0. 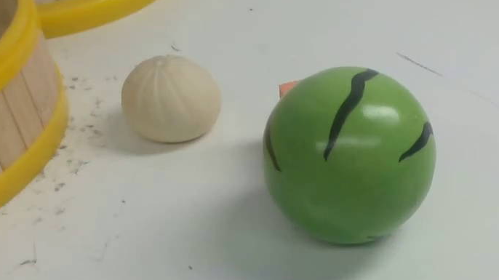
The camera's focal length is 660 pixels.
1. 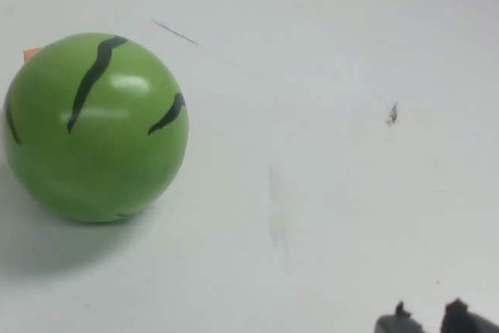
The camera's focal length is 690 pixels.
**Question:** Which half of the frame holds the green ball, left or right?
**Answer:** Left

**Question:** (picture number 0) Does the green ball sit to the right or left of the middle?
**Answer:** Right

